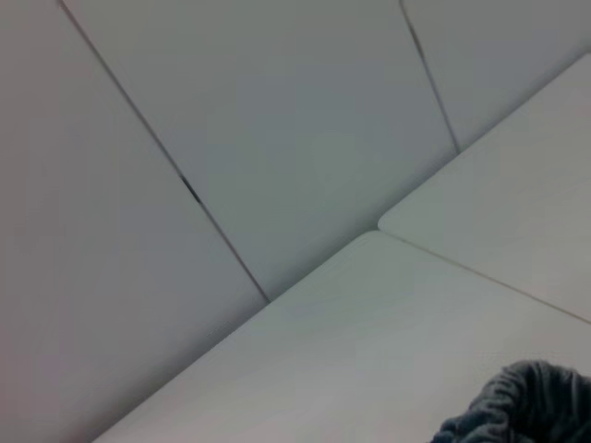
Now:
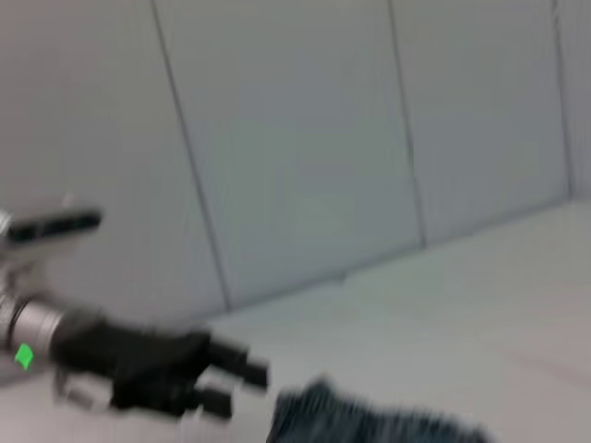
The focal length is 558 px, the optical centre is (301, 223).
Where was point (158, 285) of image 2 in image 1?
[179, 305]
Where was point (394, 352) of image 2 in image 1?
[456, 344]
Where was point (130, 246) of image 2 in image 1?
[133, 281]
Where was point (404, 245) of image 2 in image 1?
[430, 161]
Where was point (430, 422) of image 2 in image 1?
out of view
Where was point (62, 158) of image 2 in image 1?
[18, 224]
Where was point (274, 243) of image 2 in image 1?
[287, 216]
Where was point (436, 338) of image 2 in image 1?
[500, 312]
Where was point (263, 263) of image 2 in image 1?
[282, 240]
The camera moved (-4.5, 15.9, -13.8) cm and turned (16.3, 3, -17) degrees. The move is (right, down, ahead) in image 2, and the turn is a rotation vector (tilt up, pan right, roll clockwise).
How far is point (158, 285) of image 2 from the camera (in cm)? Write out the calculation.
In image 1: (179, 305)
Lens distortion: small
With the camera's turn undone = (179, 305) rotated by (-16.3, -3, 17) degrees = (92, 430)
Disparity in y = 430 − 285 = 145 px
Pixels from centre = 430 − 223 = 207 px
Depth = (focal length × move down − pixels from centre × move ahead) / disparity = (558 × 15.9 − 207 × (-13.8)) / 145 = (8872.2 − (-2856.6)) / 145 = 11728.8 / 145 = 80.9 cm
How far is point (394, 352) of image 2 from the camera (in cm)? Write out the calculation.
In image 1: (456, 344)
Lens distortion: small
With the camera's turn undone = (456, 344) rotated by (-16.3, -3, 17) degrees = (370, 564)
Disparity in y = 564 − 352 = 212 px
Pixels from centre = 564 − 223 = 341 px
Depth = (focal length × move down − pixels from centre × move ahead) / disparity = (558 × 15.9 − 341 × (-13.8)) / 212 = (8872.2 − (-4705.8)) / 212 = 13578 / 212 = 64.0 cm
